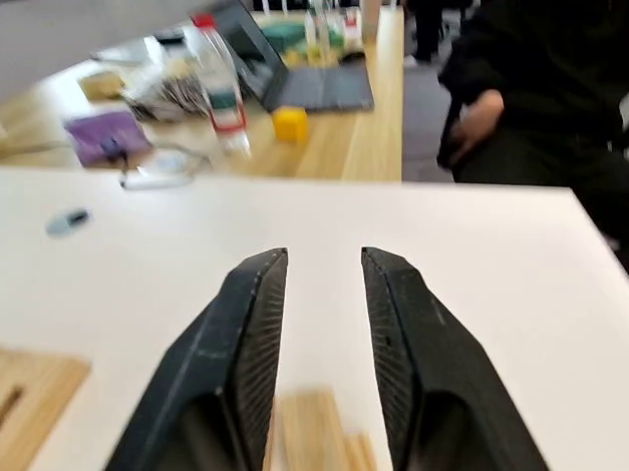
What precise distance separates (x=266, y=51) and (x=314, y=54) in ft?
0.697

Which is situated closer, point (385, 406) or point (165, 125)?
point (385, 406)

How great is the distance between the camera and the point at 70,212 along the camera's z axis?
0.450 metres

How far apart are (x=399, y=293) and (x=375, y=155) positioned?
1.593 feet

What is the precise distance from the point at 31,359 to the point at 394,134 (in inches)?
22.71

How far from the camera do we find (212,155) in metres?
0.573

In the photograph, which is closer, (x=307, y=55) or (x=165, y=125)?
(x=165, y=125)

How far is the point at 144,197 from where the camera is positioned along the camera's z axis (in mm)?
462

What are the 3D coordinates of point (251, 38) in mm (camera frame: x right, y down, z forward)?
(-158, -492, 781)

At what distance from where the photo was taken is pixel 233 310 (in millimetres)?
64

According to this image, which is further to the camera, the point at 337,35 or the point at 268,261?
the point at 337,35

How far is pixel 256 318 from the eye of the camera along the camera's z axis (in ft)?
0.213

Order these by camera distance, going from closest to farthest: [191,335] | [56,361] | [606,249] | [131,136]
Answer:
[191,335] < [56,361] < [606,249] < [131,136]

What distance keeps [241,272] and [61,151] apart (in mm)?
754

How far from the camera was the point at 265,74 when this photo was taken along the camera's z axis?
759mm

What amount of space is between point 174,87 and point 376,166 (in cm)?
54.9

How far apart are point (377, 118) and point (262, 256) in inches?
23.73

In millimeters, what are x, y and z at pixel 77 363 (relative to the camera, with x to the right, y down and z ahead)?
(-203, 110, 264)

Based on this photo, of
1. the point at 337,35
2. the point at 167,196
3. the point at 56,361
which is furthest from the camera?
the point at 337,35

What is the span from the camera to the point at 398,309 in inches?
2.43

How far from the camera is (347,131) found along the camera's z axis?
1.943ft

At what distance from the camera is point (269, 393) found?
2.88 inches

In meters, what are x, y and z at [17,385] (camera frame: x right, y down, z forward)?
(-0.239, 0.121, 0.245)
